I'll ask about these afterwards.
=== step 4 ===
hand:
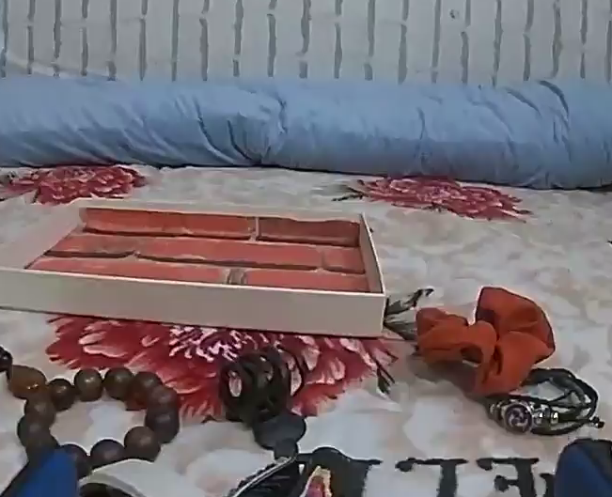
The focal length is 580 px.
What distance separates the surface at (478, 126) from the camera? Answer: 98.2 cm
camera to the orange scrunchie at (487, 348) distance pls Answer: 33.8 cm
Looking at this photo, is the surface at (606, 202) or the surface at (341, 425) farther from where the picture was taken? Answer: The surface at (606, 202)
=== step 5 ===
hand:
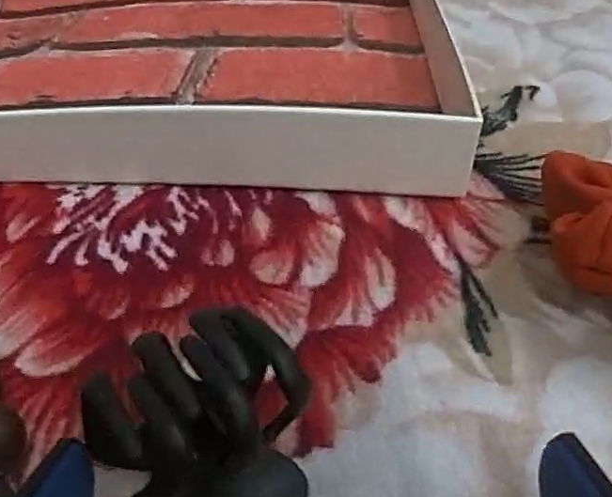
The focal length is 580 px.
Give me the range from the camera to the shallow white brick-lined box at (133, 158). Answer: 20.5 cm
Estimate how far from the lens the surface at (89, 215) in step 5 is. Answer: 20.3 cm
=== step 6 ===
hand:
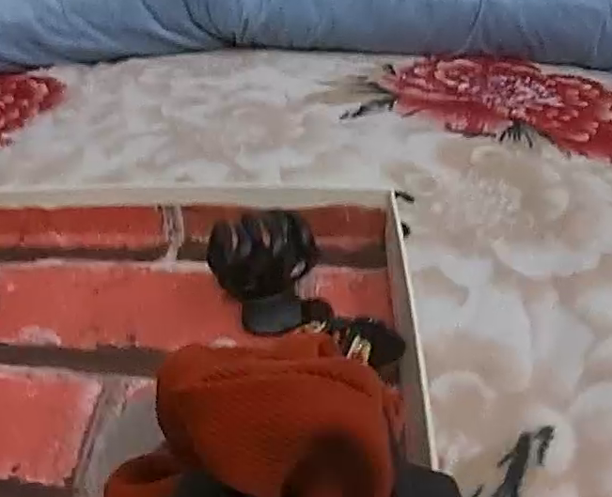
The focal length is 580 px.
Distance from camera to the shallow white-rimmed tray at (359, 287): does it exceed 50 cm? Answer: No
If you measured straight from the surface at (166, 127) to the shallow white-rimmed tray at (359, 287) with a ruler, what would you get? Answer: 25.7 cm
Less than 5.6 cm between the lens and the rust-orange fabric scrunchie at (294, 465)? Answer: No
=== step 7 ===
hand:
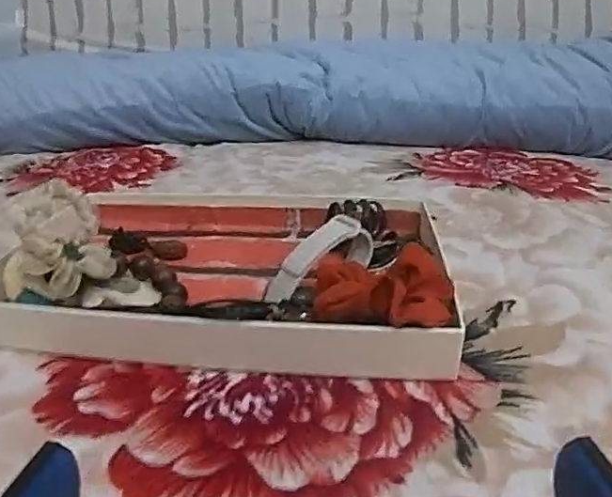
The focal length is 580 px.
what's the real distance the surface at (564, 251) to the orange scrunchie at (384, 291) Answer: 23.8 cm
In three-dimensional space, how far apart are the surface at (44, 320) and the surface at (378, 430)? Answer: 20.8 cm
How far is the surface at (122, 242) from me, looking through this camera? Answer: 48.1 cm
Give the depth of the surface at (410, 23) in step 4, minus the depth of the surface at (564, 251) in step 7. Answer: 85.8 cm
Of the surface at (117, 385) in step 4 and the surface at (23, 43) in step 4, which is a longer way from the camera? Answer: The surface at (23, 43) in step 4
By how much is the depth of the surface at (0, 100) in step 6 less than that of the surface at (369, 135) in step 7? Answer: 32.1 cm
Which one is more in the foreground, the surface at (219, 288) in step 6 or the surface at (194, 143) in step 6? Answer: The surface at (219, 288) in step 6
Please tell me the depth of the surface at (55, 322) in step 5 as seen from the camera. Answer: 16.9 cm
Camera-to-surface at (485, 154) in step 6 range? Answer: 38.1 cm
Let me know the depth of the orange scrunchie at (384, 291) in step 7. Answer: 32.3 cm
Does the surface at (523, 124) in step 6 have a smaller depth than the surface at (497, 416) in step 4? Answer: No
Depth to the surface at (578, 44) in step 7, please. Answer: 94.1 cm
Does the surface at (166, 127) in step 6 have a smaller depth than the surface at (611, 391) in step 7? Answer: No
